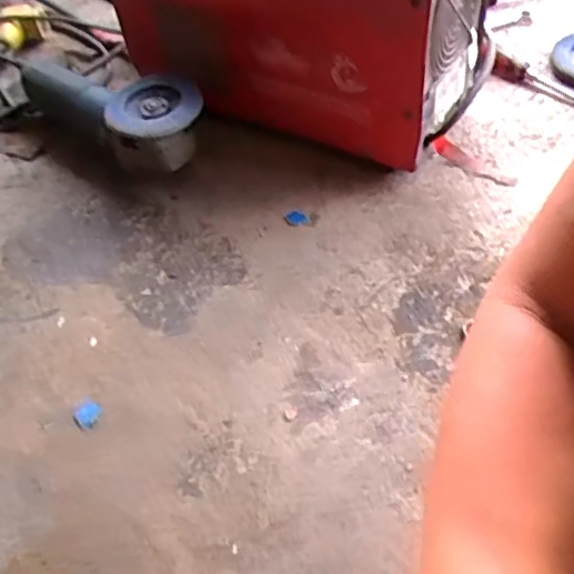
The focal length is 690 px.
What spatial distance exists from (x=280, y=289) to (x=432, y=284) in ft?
0.462

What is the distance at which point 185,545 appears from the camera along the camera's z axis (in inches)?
19.79

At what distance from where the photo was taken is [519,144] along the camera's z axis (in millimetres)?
732

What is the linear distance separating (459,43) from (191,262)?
330 millimetres

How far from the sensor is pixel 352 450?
537 millimetres

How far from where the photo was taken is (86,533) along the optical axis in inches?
20.09

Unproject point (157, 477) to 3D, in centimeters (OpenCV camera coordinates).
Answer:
(-10.2, 15.0, 53.8)

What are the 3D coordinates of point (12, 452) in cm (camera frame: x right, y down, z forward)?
(-22.5, 13.6, 56.2)

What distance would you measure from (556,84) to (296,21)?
36.4 centimetres

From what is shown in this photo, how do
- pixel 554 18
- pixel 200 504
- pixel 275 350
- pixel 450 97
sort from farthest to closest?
1. pixel 554 18
2. pixel 450 97
3. pixel 275 350
4. pixel 200 504

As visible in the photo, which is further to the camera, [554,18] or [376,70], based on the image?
[554,18]

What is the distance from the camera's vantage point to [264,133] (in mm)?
744

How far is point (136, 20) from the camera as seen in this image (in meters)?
0.785

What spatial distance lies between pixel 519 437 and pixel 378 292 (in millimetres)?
331

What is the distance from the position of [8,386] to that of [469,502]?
444 mm

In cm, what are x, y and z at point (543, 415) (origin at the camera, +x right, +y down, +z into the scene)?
(11.6, 5.8, 30.9)

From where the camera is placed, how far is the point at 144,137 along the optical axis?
666 millimetres

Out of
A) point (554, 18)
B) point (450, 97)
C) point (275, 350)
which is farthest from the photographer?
point (554, 18)

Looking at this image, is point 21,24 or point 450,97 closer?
point 450,97

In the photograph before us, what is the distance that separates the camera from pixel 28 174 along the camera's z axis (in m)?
0.779

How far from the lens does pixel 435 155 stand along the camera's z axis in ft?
2.314

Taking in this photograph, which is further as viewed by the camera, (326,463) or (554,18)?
(554,18)

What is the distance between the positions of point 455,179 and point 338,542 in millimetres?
392
